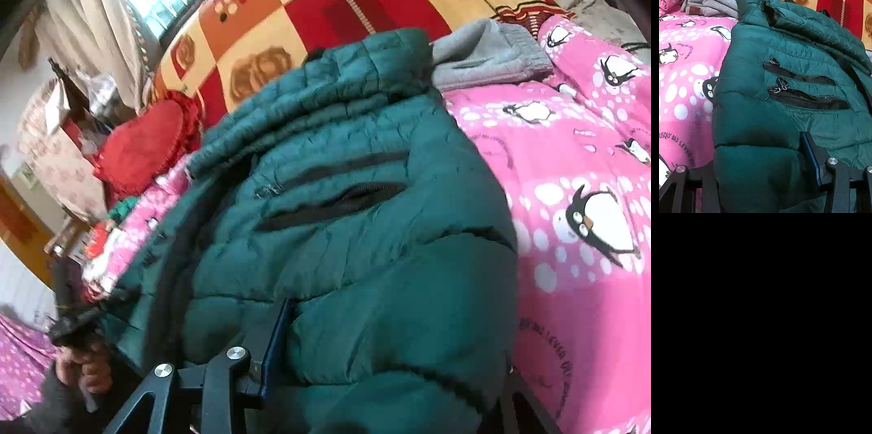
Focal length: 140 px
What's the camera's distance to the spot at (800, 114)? 0.124 metres
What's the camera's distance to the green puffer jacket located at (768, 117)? 0.099 metres
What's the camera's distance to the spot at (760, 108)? 0.102 metres
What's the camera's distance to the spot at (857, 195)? 0.059 metres
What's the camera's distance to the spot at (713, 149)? 0.111 metres
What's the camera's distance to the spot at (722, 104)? 0.097 metres
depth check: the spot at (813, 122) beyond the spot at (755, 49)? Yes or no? no
